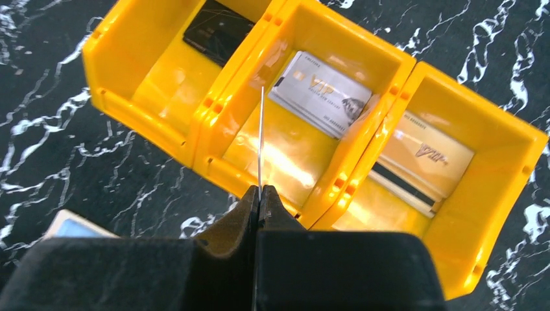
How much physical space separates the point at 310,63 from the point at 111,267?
0.963 ft

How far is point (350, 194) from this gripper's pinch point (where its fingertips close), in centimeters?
9.4

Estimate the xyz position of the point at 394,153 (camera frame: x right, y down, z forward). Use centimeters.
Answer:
(12.0, -0.5, 28.4)

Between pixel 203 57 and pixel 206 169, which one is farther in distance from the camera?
pixel 203 57

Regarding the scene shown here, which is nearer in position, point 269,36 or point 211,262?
point 211,262

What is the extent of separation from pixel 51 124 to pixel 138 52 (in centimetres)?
13.1

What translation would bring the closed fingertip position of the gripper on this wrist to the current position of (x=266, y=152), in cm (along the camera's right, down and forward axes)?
(-0.2, -2.4, 14.5)

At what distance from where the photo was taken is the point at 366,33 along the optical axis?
0.23 meters

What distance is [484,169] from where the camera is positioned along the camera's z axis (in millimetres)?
255

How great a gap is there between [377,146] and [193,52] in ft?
0.73

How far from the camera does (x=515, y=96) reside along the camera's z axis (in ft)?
1.00

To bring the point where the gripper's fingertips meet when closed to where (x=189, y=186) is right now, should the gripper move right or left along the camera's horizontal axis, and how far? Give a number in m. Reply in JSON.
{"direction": "left", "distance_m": 0.083}

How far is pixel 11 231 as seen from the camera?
290 mm

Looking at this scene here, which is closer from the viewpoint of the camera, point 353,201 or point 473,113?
point 473,113

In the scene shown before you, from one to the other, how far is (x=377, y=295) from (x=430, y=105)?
270 mm

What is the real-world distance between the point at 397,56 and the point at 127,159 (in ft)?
0.92

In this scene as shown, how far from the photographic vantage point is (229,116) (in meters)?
0.24

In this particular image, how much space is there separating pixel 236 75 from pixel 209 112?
0.04 m

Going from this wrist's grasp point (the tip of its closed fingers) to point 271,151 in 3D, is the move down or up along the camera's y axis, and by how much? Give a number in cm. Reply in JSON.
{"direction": "up", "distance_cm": 2.5}

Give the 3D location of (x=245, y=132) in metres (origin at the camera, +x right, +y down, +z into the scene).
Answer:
(-0.032, -0.027, 0.298)

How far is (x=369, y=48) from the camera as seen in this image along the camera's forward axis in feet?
0.77

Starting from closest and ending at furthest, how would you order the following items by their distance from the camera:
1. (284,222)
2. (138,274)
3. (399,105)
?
(138,274)
(284,222)
(399,105)

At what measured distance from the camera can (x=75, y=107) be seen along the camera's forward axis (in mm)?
306

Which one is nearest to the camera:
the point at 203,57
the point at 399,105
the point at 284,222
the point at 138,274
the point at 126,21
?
the point at 138,274

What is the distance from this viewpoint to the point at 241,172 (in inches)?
9.88

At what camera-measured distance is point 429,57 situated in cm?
31.1

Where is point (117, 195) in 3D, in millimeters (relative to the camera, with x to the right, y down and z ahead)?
(-166, 39, 294)
